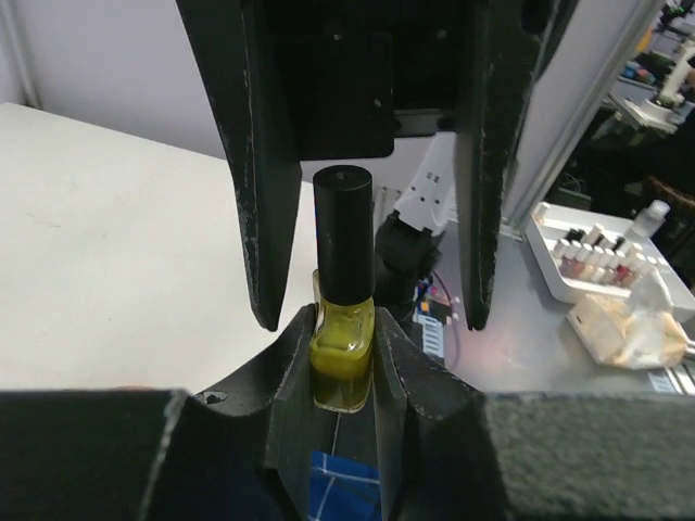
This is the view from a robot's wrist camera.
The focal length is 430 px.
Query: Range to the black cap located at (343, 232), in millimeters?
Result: 105 mm
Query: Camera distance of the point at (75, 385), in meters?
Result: 0.447 m
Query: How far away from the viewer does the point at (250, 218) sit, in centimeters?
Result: 11.6 cm
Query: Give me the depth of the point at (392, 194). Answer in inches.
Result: 34.2 in
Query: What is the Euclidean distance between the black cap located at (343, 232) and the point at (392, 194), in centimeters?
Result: 78.0 cm
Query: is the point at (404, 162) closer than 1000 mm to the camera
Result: yes
